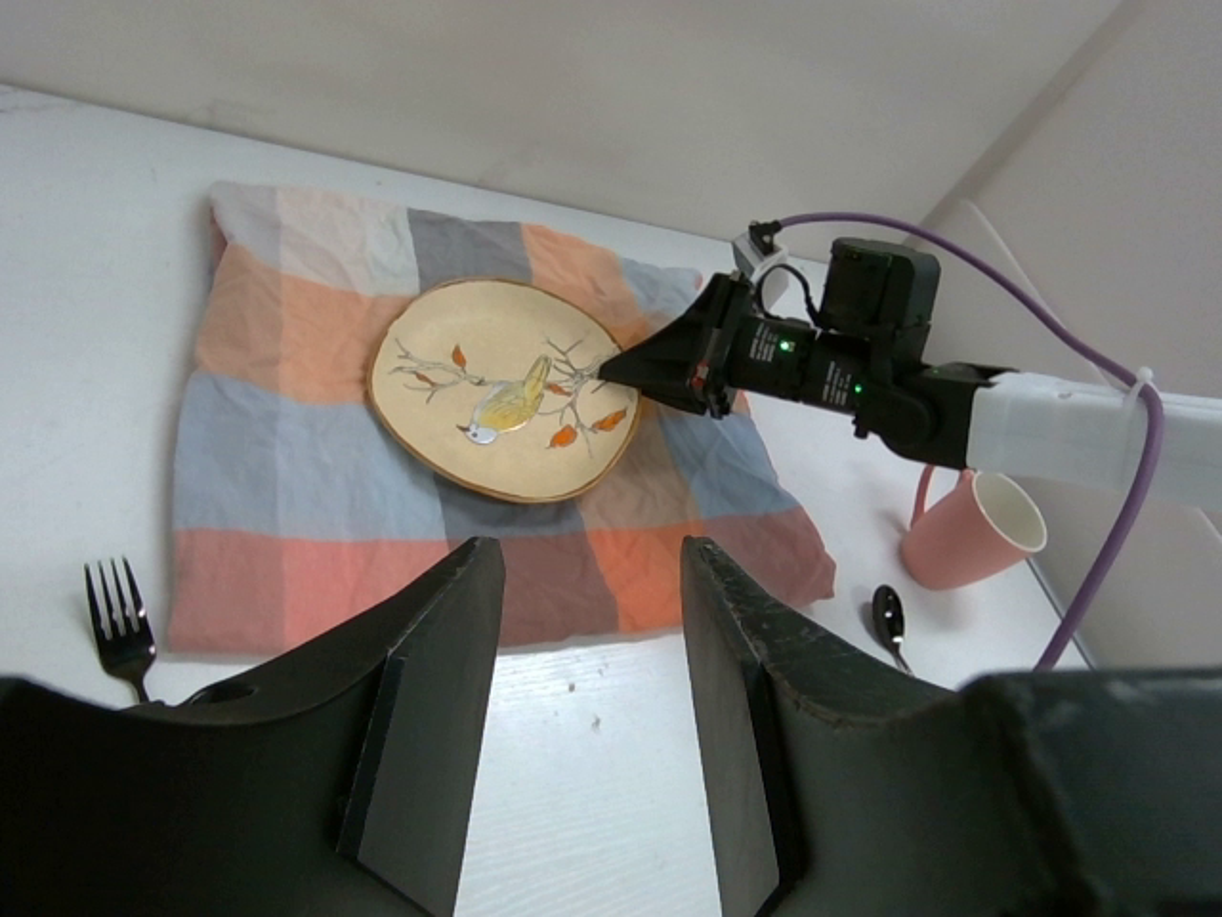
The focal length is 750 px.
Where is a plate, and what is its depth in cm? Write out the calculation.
Pixel: (485, 386)
Opposite edges: (388, 330), (623, 448)
Size in the image = √((623 - 388)² + (448 - 330)²) = 263 px
Actual size ≈ 19.4 cm
Distance = focal length · actual size / size in the image = 750 · 19.4 / 263 = 55.3 cm
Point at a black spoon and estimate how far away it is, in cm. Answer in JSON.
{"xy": [884, 610], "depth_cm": 62.4}
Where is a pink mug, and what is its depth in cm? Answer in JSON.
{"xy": [986, 526], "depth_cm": 61.9}
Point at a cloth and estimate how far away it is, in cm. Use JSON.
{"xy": [308, 516], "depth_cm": 44.4}
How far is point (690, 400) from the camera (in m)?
0.56
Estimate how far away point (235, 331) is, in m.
0.47
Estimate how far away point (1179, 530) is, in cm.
72.9
